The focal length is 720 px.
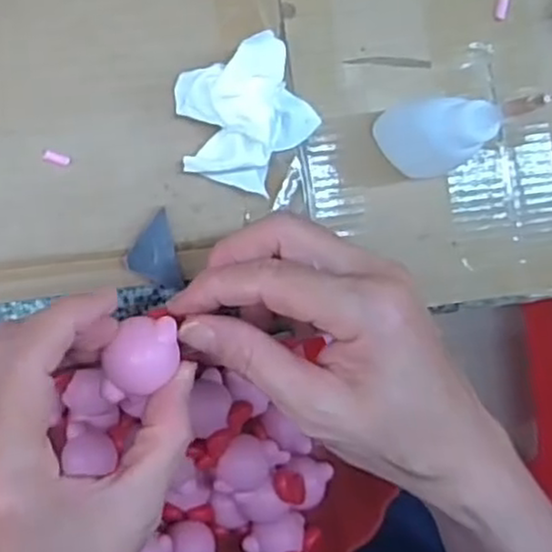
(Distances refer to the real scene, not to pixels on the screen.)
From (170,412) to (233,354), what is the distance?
0.031 meters

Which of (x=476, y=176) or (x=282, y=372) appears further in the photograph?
(x=476, y=176)

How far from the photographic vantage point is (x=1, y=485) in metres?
0.221

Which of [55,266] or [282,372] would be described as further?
[55,266]

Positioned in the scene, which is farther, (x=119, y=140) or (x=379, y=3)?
(x=379, y=3)

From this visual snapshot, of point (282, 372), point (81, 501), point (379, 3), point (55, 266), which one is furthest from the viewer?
point (379, 3)

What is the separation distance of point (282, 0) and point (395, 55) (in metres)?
0.059

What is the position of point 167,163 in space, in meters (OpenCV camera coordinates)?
(-0.048, -0.050, 0.314)

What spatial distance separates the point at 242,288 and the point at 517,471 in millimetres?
127

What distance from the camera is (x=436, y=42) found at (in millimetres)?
350

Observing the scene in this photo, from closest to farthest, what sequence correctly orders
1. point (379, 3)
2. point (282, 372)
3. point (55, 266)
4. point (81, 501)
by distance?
point (81, 501) → point (282, 372) → point (55, 266) → point (379, 3)

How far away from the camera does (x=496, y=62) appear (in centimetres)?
36.1

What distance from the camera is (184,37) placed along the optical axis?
31.8cm

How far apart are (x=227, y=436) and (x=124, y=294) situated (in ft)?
0.348

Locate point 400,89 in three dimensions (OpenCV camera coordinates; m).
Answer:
(0.057, -0.087, 0.344)

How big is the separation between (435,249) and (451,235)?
0.011 meters

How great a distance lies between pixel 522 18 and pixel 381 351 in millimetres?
201

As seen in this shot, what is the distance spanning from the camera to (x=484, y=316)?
1135mm

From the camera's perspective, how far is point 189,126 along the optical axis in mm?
315

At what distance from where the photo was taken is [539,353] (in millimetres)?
1036

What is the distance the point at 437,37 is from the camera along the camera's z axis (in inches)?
13.78

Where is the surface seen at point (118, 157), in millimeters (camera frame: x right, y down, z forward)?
(-69, -52, 308)

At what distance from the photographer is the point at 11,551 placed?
228 millimetres
